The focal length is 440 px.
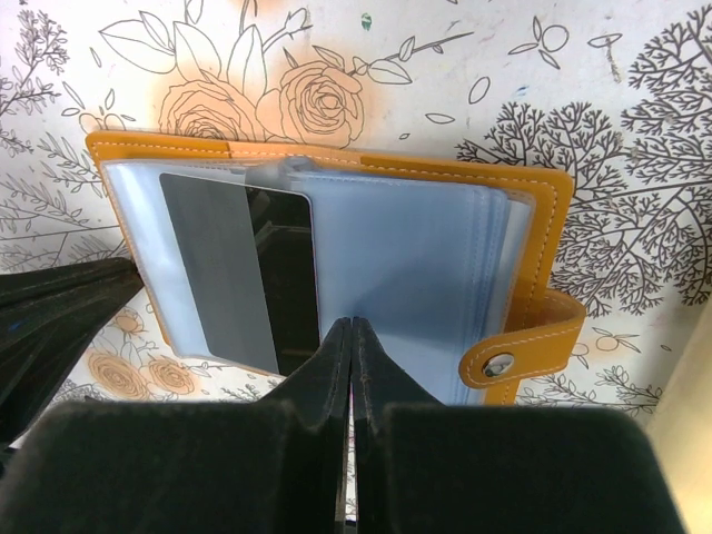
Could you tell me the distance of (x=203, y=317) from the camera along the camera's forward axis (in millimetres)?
177

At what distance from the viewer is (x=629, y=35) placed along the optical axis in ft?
0.320

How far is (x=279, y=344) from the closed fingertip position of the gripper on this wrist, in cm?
3.8

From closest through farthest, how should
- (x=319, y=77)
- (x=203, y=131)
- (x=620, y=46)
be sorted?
(x=620, y=46)
(x=319, y=77)
(x=203, y=131)

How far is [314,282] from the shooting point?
149 millimetres

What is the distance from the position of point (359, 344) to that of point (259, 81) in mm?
81

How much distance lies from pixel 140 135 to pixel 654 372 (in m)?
0.193

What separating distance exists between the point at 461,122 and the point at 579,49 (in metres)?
0.032

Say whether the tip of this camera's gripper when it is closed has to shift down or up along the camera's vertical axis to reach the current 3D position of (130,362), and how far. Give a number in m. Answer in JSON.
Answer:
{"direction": "down", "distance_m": 0.029}

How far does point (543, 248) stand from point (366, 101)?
2.62 inches

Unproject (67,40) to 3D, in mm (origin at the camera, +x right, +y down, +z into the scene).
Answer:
(-92, -73, 137)

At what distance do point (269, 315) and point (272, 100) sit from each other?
0.076 meters

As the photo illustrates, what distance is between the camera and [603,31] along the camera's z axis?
0.098m

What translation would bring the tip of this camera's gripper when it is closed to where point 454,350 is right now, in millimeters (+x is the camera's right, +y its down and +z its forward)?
(35, 8, 1)

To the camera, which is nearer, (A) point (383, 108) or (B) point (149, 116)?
(A) point (383, 108)

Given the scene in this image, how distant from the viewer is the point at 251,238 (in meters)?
0.147

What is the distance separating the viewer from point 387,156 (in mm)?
128

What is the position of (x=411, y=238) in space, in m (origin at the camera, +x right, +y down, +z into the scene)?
(0.016, -0.010, 0.131)

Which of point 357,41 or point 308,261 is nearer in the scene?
point 357,41

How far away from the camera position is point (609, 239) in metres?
0.125

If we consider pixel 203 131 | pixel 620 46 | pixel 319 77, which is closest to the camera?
pixel 620 46

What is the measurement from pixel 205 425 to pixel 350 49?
10.9 centimetres

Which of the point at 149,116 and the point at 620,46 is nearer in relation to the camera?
the point at 620,46

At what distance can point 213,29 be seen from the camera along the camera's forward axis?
0.403 ft

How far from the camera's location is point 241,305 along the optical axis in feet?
0.546

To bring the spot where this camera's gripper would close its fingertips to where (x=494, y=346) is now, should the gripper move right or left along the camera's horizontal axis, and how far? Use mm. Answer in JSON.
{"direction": "right", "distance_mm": 41}

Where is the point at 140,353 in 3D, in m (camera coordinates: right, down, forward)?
(-0.113, 0.043, 0.227)
